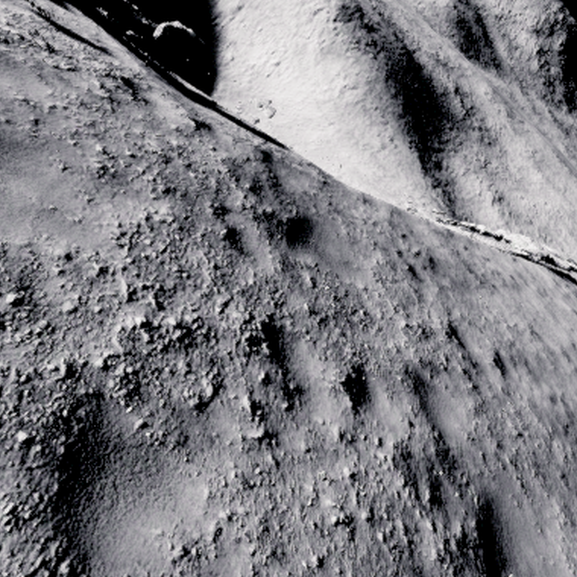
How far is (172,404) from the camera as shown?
10.7 ft

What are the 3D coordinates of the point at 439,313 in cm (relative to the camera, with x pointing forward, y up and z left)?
(780, -43, -233)

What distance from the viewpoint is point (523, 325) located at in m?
10.6

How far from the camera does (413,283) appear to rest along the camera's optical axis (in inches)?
315

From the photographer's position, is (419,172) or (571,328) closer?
(571,328)

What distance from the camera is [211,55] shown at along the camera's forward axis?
67.4 meters

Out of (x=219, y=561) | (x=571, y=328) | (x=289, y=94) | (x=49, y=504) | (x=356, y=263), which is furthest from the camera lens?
(x=289, y=94)

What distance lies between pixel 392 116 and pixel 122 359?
7710 centimetres

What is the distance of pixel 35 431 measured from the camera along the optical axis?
2522mm

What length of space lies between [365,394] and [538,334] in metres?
7.43

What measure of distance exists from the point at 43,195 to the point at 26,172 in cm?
25

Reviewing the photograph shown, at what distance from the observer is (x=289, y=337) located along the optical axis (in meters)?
4.69

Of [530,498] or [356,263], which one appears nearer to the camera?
[530,498]

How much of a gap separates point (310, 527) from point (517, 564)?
267cm

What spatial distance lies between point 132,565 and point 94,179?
3251 mm

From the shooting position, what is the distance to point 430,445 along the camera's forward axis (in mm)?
5076

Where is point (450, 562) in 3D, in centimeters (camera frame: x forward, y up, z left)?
(407, -235, -137)

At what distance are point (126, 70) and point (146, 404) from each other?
217 inches

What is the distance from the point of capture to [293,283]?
544 cm

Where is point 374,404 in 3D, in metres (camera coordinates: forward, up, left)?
(4.89, -1.19, -0.85)

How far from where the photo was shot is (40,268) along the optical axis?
3291 mm

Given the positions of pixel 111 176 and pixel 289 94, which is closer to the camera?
pixel 111 176

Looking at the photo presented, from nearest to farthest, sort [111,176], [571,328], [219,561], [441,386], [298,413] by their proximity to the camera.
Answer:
[219,561] → [298,413] → [111,176] → [441,386] → [571,328]
